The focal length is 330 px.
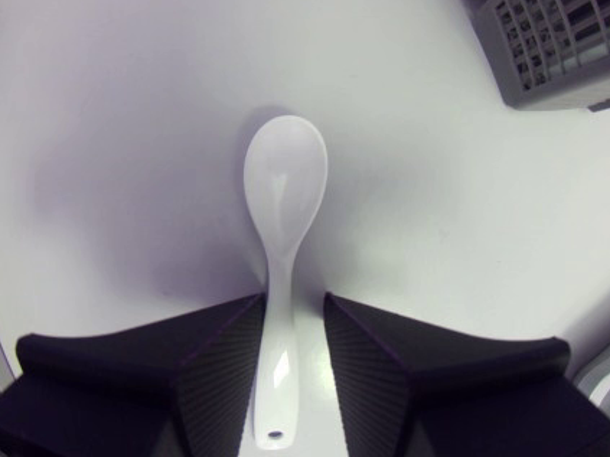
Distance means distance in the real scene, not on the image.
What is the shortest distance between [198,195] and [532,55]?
0.449 feet

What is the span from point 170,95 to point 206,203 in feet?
0.142

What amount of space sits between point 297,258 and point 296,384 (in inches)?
1.89

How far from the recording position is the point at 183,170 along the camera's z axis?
0.360 feet

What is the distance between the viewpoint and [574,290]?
0.421 feet

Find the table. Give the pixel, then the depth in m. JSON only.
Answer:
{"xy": [110, 144], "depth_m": 0.106}

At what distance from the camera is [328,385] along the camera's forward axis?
11.9 centimetres

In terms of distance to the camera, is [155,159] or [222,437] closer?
[222,437]

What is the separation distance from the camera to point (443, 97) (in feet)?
0.378

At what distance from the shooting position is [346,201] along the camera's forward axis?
0.115 m

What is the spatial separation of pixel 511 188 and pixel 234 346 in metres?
0.124

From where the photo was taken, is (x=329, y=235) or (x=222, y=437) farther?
(x=329, y=235)

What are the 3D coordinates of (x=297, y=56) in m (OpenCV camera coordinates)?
(-0.002, -0.063, 0.110)

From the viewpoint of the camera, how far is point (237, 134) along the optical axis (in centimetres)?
11.0

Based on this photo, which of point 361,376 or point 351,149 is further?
point 351,149

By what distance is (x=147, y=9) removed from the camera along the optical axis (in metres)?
0.103

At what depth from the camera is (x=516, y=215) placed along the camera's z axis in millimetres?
121

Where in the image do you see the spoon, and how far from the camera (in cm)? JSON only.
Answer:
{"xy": [284, 232], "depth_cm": 11.0}

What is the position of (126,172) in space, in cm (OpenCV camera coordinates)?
(-6.6, -2.0, 10.8)
